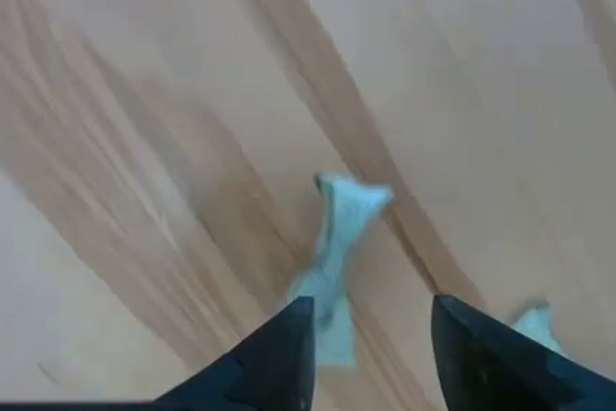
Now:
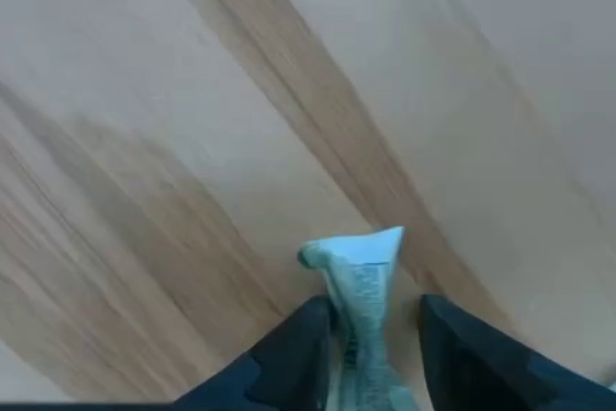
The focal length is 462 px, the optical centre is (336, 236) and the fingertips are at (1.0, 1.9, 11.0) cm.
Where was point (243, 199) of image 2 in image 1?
[266, 149]
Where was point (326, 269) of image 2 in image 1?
[329, 196]
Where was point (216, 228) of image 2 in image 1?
[245, 169]
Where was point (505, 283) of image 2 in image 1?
[454, 232]
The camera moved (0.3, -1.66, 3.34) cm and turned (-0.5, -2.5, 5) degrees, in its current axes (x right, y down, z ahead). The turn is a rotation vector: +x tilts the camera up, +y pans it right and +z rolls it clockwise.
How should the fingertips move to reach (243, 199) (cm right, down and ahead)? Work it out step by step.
Same point in image 1: (266, 149)
Lens distortion: small
With the camera's turn undone = (266, 149) rotated by (0.5, 2.5, -5) degrees = (279, 151)
Disparity in y = 151 - 199 = -48 px
Pixels from centre = 151 - 236 = -85 px
Depth = (focal length × move down - pixels from centre × move ahead) / disparity = (462 × (-1.66) - (-85) × 3.34) / (-48) = (-766.92 - (-283.9)) / (-48) = -483.02 / (-48) = 10.1 cm
Right of the camera = (x - centre x) × depth / focal length = (243 - 336) × 10.1 / 462 = -2.0 cm
Down from the camera = (y - centre y) × depth / focal length = (199 - 236) × 10.1 / 462 = -0.8 cm
From the fingertips = (right, down, depth) - fingertips = (-2.0, -0.8, 10.1) - (1.0, 1.9, 11.0) = (-3.0, -2.7, -0.9) cm
Would closing now pinch that exact spot? no
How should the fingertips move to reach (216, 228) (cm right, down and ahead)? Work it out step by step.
Same point in image 1: (245, 169)
Lens distortion: small
With the camera's turn undone = (245, 169) rotated by (0.5, 2.5, -5) degrees = (260, 173)
Disparity in y = 173 - 228 = -55 px
Pixels from centre = 173 - 236 = -63 px
Depth = (focal length × move down - pixels from centre × move ahead) / disparity = (462 × (-1.66) - (-63) × 3.34) / (-55) = (-766.92 - (-210.42)) / (-55) = -556.5 / (-55) = 10.1 cm
Right of the camera = (x - centre x) × depth / focal length = (216 - 336) × 10.1 / 462 = -2.6 cm
Down from the camera = (y - centre y) × depth / focal length = (228 - 236) × 10.1 / 462 = -0.2 cm
From the fingertips = (right, down, depth) - fingertips = (-2.6, -0.2, 10.1) - (1.0, 1.9, 11.0) = (-3.6, -2.1, -0.9) cm
Would closing now pinch that exact spot? no
